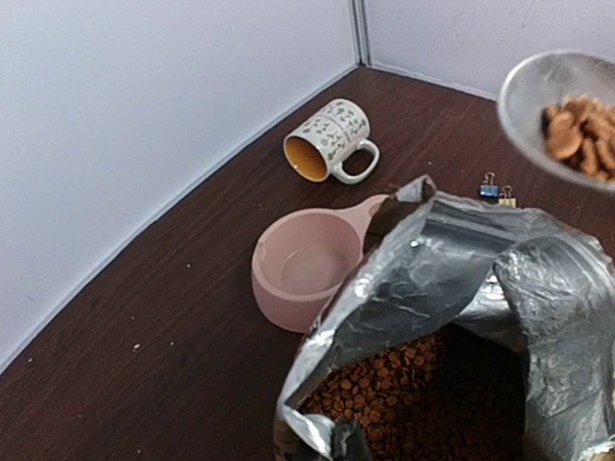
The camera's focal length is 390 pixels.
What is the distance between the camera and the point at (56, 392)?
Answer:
About 44 centimetres.
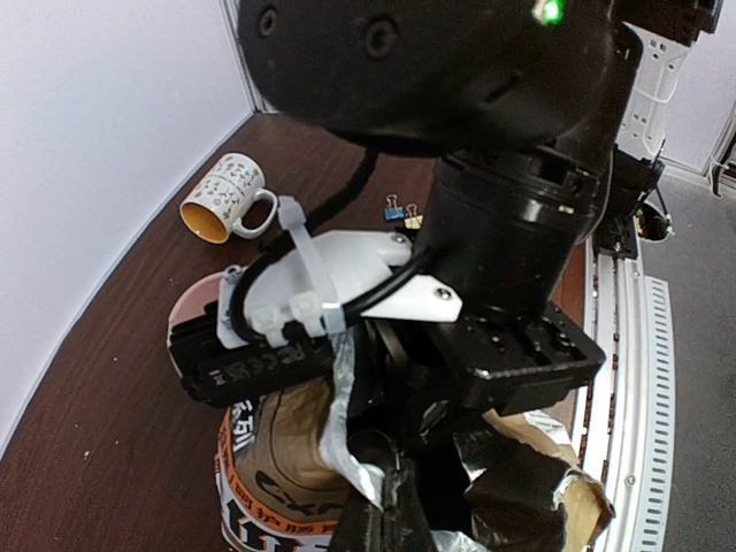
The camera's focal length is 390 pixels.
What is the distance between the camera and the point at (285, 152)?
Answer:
About 68 centimetres.
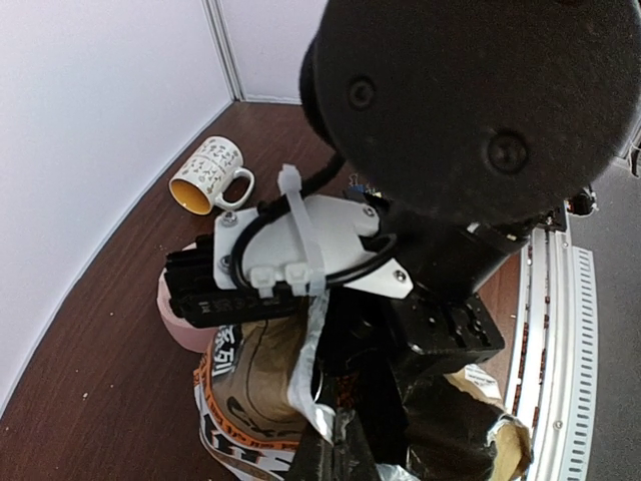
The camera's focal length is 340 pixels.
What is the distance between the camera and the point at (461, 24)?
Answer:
About 4 centimetres.
